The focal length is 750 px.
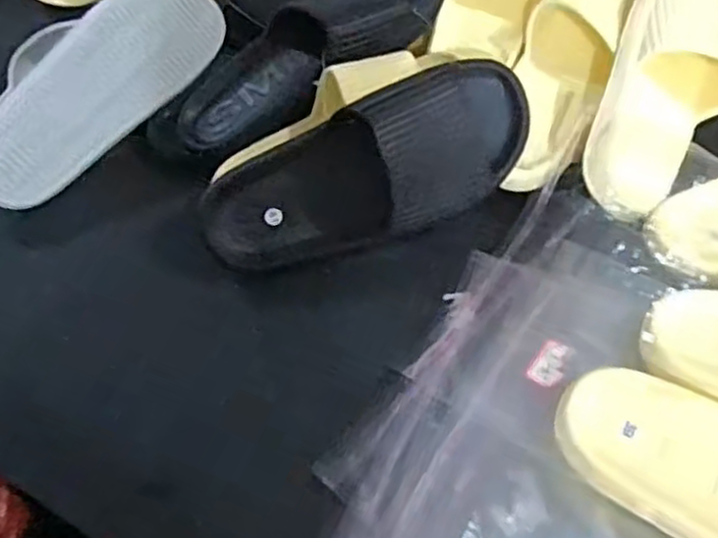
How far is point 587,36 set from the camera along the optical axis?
2.129 ft

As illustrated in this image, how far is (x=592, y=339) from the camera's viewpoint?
0.534 metres

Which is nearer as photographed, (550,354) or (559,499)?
(559,499)

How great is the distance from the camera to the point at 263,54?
67.3cm

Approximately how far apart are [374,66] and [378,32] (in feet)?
0.166

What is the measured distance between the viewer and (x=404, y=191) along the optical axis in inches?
21.72

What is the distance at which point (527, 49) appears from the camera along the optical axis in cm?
65.0

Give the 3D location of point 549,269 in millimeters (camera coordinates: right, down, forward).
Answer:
(145, -2, 570)

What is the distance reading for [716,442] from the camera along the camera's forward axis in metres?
0.466

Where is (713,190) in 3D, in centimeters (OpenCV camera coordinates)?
(27.8, -6.3, 58.0)

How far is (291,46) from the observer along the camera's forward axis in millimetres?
670

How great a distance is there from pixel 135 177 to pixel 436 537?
0.441m

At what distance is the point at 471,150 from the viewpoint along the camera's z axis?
1.847 feet

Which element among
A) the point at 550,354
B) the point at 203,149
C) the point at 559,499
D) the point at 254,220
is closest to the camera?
the point at 559,499

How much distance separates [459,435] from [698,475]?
14.1 centimetres

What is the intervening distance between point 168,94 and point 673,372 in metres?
0.521

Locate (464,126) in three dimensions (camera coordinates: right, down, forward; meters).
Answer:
(0.080, -0.110, 0.559)

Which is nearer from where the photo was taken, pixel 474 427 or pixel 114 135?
pixel 474 427

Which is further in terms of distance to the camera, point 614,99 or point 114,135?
point 114,135

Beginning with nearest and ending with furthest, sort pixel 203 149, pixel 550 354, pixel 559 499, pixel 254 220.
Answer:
1. pixel 559 499
2. pixel 550 354
3. pixel 254 220
4. pixel 203 149

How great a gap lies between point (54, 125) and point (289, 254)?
0.259m

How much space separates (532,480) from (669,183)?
26.4cm

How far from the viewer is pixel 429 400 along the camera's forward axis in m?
0.513
